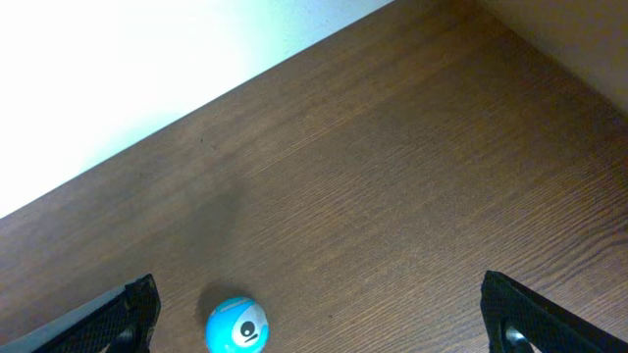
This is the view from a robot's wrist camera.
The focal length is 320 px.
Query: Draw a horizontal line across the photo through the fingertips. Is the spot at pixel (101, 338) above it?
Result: no
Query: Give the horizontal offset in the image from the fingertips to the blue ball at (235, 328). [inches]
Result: 2.7 inches to the left
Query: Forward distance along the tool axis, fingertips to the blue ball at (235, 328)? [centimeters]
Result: 12.7 centimeters
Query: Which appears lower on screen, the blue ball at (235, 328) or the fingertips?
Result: the blue ball at (235, 328)
